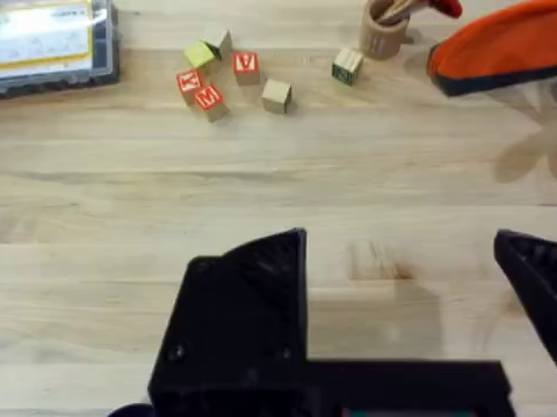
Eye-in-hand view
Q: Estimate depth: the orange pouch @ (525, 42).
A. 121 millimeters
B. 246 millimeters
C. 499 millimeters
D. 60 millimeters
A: C
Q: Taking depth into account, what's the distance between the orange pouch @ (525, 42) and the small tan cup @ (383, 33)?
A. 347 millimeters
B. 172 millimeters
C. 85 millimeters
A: B
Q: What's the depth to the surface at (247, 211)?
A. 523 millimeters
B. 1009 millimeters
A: A
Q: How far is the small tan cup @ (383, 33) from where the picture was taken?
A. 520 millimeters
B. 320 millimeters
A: A
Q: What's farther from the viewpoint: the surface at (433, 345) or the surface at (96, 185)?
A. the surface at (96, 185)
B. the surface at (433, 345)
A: A
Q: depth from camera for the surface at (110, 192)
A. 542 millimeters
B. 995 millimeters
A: A
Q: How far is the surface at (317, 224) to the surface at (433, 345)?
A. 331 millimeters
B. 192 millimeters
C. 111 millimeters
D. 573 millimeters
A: B
